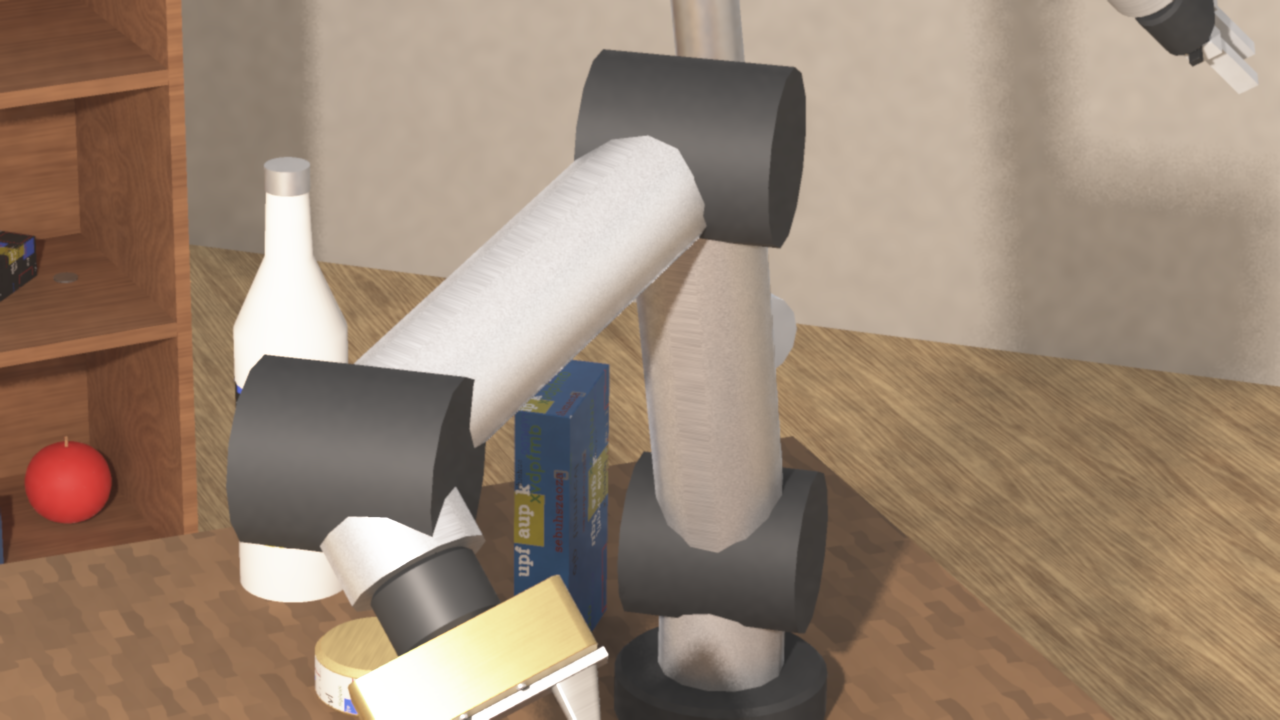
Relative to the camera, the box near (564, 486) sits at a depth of 2.45 m.
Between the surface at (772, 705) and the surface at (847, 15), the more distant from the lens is the surface at (847, 15).
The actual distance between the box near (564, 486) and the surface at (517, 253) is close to 0.39 m.
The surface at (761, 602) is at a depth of 2.36 m.
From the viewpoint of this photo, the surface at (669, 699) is 2.39 m away.
